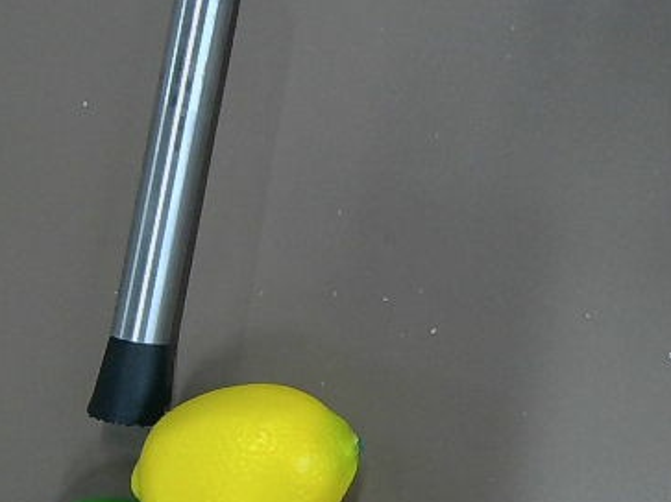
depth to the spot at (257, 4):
38.2 cm.
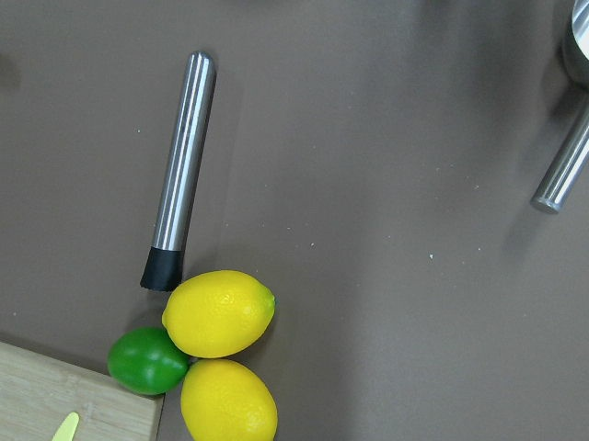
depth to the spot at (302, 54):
36.3 cm.
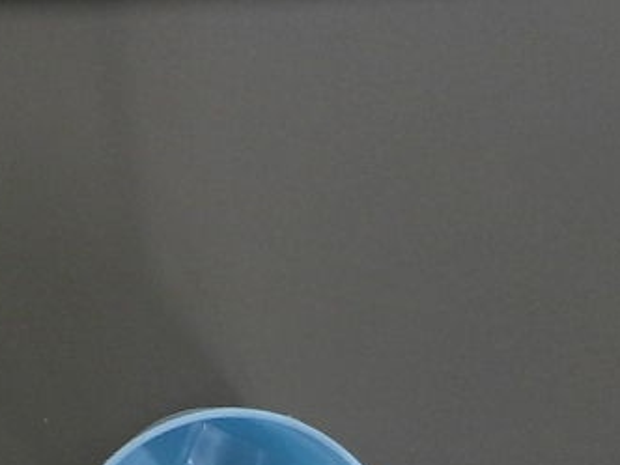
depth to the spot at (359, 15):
28.3 cm.
